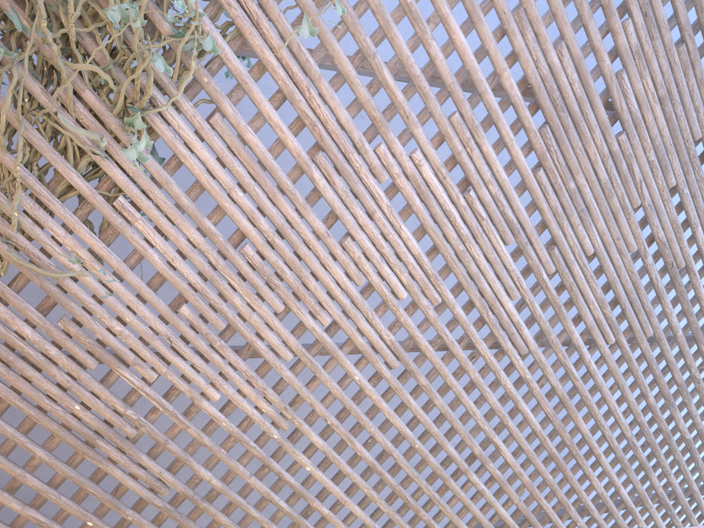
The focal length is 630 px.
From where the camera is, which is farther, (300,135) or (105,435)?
(300,135)

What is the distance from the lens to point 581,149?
2309 millimetres

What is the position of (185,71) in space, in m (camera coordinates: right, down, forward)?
(-0.40, -0.43, 1.79)

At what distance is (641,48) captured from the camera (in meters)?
2.39

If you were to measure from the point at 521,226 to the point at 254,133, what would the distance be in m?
0.93

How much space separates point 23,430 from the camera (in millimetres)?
1654

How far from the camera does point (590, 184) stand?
235 cm

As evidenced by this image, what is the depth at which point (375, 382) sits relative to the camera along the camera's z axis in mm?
2115

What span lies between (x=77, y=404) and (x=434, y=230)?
117 centimetres

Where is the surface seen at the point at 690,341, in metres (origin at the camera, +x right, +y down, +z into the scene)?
(1.45, 0.32, 2.78)

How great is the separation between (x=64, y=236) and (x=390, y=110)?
3.19ft

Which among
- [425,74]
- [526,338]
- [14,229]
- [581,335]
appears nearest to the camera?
[14,229]

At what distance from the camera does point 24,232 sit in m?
1.65

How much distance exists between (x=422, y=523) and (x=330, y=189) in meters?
2.47

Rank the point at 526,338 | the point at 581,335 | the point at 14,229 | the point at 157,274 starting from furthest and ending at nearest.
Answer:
the point at 581,335
the point at 526,338
the point at 157,274
the point at 14,229

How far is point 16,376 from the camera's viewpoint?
1.60m

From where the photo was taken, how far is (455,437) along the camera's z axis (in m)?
3.67

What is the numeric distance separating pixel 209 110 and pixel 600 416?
82.9 inches

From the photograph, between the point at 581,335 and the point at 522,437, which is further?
the point at 581,335

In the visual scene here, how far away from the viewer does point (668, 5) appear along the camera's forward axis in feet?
12.6

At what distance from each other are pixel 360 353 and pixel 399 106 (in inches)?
27.7

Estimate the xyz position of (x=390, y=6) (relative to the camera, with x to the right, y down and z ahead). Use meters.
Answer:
(0.17, -1.04, 3.37)
